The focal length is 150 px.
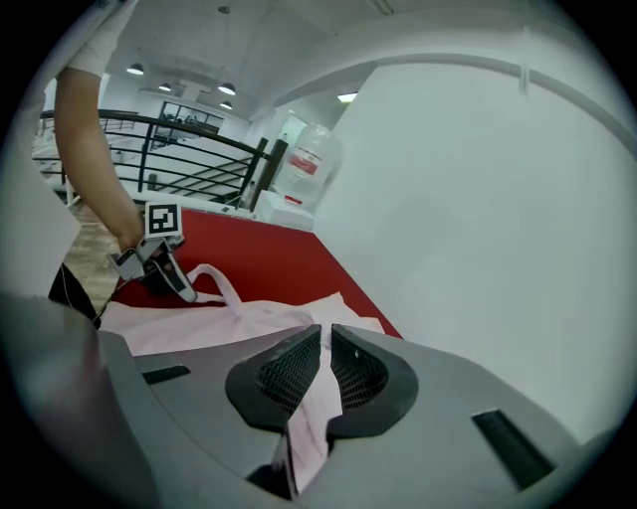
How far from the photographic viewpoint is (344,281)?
2.134ft

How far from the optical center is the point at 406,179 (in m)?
0.554

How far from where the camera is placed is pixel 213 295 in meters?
0.284

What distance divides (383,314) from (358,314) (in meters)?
0.145

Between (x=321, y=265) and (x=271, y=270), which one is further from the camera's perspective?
(x=321, y=265)

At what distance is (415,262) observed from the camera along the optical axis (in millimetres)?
514

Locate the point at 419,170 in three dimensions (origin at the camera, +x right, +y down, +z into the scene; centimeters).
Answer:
(39.0, -34.0, 51.4)

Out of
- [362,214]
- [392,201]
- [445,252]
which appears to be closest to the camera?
[445,252]

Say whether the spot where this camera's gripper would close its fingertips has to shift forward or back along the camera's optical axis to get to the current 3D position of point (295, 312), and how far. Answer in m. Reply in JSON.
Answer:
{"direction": "forward", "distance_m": 0.253}

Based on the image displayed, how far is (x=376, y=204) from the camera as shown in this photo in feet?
2.128

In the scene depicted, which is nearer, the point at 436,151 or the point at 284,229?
the point at 436,151

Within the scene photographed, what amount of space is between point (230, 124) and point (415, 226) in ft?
18.613

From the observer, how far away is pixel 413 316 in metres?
0.494

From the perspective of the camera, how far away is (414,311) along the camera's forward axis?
1.623 feet

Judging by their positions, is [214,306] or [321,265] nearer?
[214,306]

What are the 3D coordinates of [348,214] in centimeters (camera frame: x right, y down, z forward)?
(12.3, -19.9, 75.4)

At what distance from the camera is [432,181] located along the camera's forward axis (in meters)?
0.478

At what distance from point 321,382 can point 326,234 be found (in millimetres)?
705

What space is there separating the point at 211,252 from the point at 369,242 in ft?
2.000

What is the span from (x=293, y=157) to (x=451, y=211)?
0.761 metres

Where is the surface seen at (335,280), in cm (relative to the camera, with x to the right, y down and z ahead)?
(4.6, 11.9, 62.3)

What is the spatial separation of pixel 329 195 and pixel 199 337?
865 millimetres

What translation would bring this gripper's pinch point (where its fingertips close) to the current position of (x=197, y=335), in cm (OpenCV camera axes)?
(-22.8, 10.0, 10.0)

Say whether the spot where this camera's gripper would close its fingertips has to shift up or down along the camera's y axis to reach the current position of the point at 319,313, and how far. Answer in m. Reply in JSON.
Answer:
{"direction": "down", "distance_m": 0.120}

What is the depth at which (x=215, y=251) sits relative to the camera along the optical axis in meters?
0.402

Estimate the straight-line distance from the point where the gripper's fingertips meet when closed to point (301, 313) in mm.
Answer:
286

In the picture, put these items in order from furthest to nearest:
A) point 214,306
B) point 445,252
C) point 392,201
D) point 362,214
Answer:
1. point 362,214
2. point 392,201
3. point 445,252
4. point 214,306
